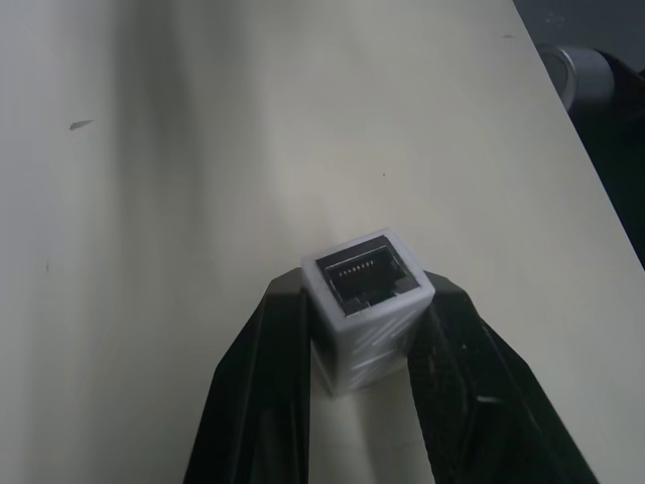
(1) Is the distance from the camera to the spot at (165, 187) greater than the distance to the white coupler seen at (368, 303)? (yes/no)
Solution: yes
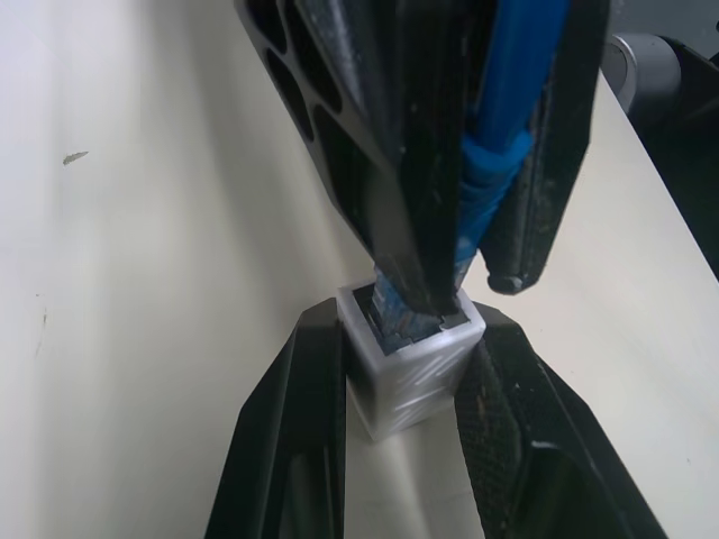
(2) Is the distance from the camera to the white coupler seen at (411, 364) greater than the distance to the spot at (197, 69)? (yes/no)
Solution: no
